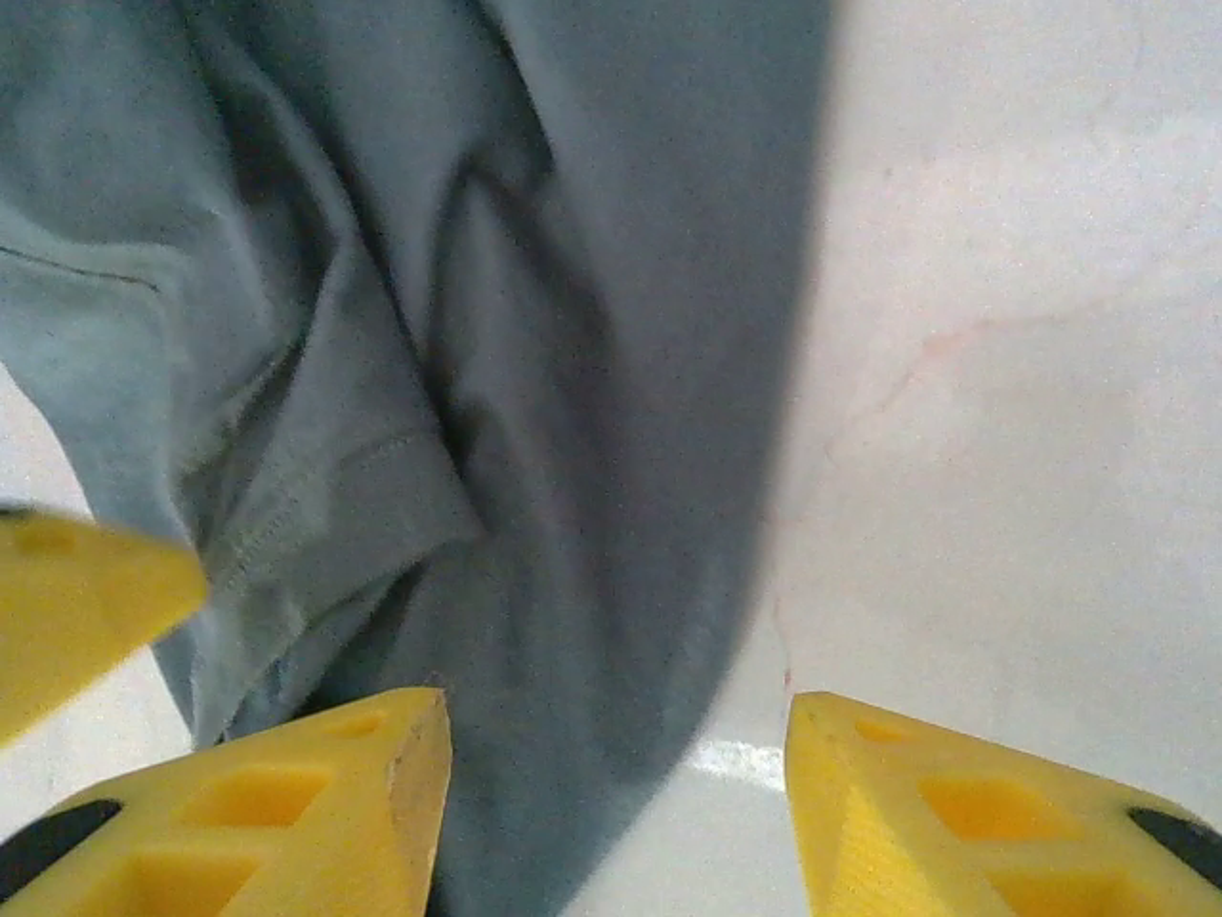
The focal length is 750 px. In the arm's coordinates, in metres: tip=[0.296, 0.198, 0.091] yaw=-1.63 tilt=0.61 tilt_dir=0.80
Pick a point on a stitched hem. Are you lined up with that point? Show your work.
Stitched hem: at (306, 503)
Where the gripper would land, going straight down: (784, 589)
Offset right in the picture ~ -0.098 m
Offset up in the picture ~ 0.017 m
Picture right, in the arm's axes = (cos(yaw), sin(yaw)) = (cos(-1.63), sin(-1.63)) = (-0.059, -0.998)
Picture up, in the arm's axes = (-sin(yaw), cos(yaw)) = (0.998, -0.059)
Move = offset right * picture right + offset up * picture up = -0.098 * (-0.059, -0.998) + 0.017 * (0.998, -0.059) = (0.023, 0.097) m
New position = tip + move = (0.296, 0.198) + (0.023, 0.097) = (0.319, 0.295) m
Length of the move = sqrt(0.023**2 + 0.097**2) = 0.100 m
Lined up (within 0.02 m)? 0.100 >= 0.02, so no
